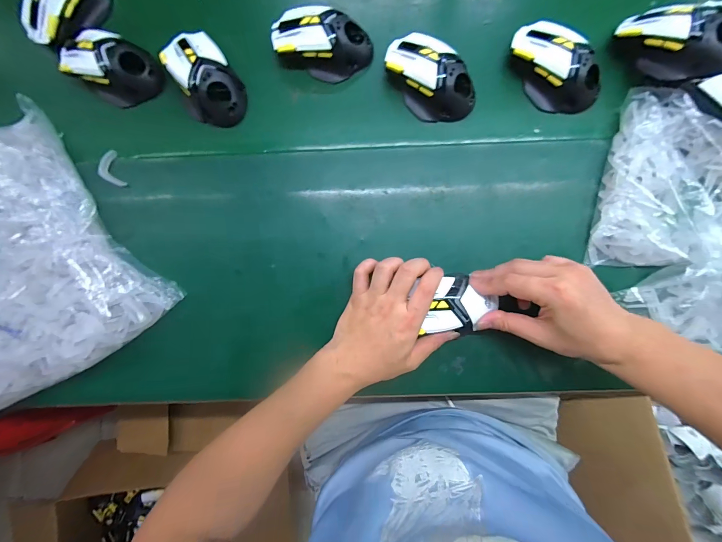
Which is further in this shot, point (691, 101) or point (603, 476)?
point (603, 476)

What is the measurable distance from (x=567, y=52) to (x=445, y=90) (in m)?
0.139

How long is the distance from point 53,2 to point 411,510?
0.703 meters

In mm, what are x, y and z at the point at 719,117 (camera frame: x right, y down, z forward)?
(395, -169, 342)

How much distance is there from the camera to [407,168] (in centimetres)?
37.4

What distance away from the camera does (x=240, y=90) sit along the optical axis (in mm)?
377

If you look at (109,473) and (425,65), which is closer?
(425,65)

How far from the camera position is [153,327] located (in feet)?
1.242

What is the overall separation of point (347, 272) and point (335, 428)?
283 mm

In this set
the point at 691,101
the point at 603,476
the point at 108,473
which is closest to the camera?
the point at 691,101

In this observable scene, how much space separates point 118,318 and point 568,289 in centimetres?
47.5

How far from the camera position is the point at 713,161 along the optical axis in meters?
0.351

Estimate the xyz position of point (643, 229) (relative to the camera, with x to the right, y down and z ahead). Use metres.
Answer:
(0.311, -0.045, 0.342)

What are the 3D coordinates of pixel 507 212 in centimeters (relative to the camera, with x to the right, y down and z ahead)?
(17.6, -7.0, 37.2)

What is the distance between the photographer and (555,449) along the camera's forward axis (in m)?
0.444

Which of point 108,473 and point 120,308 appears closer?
point 120,308

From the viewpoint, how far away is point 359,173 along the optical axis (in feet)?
1.250

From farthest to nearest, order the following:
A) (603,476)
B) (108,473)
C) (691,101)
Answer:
(108,473)
(603,476)
(691,101)

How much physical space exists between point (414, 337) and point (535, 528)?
0.186m

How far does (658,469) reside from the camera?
460 mm

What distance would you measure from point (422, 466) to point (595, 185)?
0.383 meters

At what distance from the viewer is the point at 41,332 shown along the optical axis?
1.165ft

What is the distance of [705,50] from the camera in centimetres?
32.0
